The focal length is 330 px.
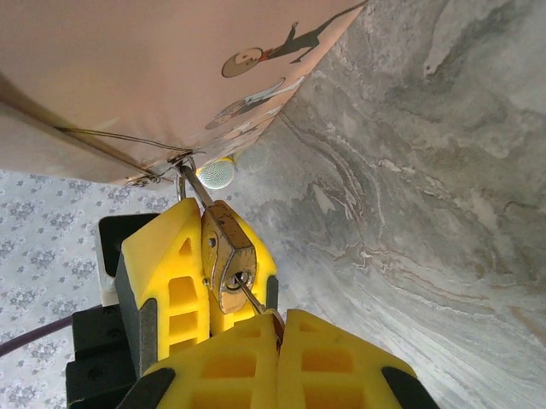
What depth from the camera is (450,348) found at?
121mm

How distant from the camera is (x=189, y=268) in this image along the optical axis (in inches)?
4.72

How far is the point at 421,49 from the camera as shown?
6.9 centimetres

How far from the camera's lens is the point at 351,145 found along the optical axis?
0.386 ft

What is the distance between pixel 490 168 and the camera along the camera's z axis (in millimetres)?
67

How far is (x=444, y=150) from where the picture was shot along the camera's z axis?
0.08 m

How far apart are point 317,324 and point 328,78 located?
0.08 m

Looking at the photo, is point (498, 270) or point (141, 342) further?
point (141, 342)

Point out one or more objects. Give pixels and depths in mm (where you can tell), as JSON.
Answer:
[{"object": "key", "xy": [253, 301]}, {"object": "padlock", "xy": [226, 256], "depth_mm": 107}]

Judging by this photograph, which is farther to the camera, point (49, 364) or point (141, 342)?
point (49, 364)

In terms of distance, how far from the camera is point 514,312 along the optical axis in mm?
80

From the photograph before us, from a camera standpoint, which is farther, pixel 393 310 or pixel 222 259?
pixel 393 310

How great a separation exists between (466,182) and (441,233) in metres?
0.02

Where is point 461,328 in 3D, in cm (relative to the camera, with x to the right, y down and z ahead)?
(6.1, 4.0, 10.7)

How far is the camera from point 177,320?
0.399 ft

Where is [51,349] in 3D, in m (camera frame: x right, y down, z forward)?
(-0.449, 0.293, 0.665)

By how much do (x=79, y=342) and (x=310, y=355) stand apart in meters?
0.13
